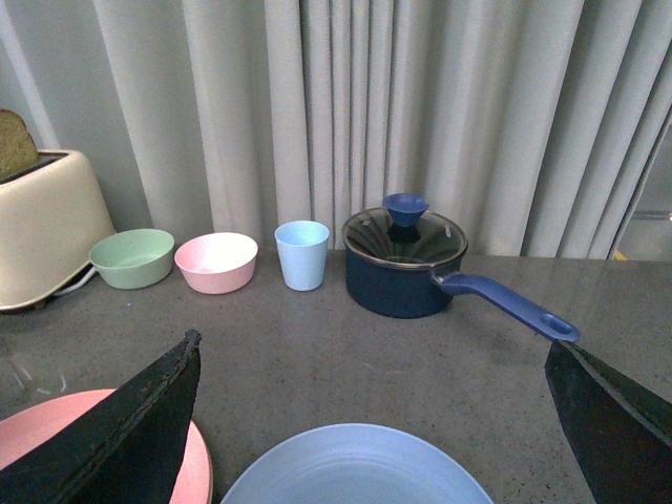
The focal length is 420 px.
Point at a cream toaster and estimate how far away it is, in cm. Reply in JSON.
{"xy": [43, 225], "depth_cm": 55.2}
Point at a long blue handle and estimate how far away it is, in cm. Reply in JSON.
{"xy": [508, 305], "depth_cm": 43.8}
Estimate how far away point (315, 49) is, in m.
0.55
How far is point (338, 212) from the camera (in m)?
0.68
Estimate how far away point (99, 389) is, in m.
0.45
